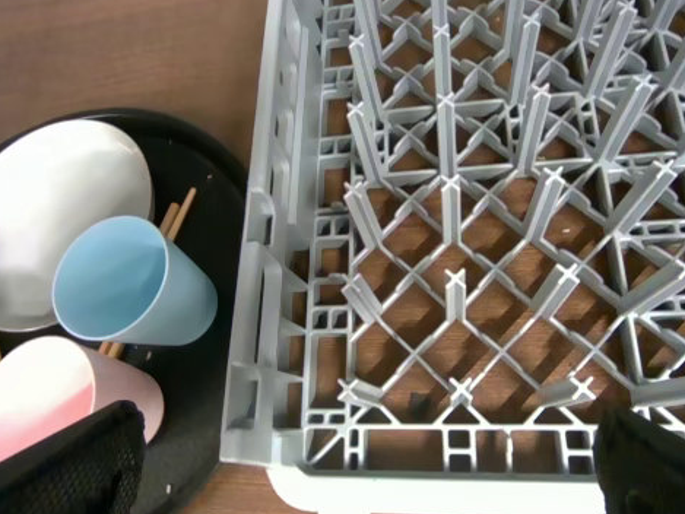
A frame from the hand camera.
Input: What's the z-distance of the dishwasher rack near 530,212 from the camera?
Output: 11.2 in.
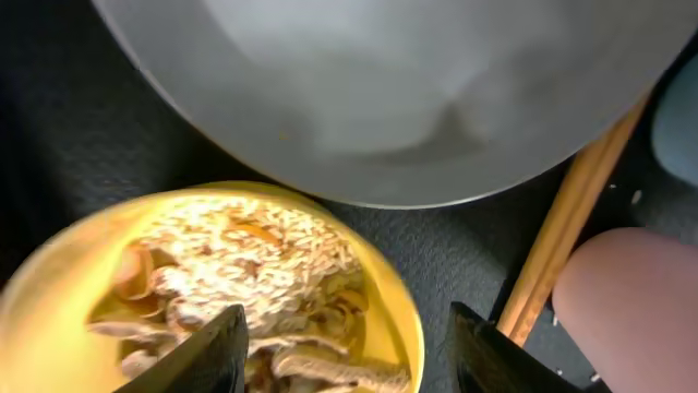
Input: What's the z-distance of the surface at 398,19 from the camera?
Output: 4.7 in.
